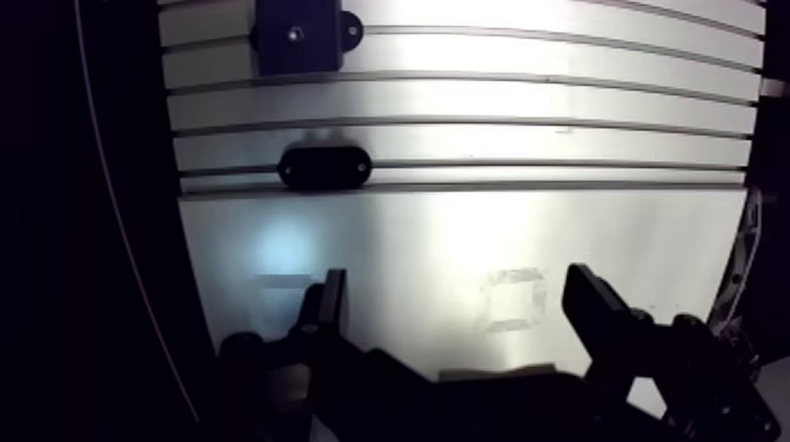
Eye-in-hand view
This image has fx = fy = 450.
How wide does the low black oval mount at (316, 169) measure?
Around 4.7 cm across.
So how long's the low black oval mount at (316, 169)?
It measures roughly 10.4 cm.
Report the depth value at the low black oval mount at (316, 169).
Around 49.5 cm.
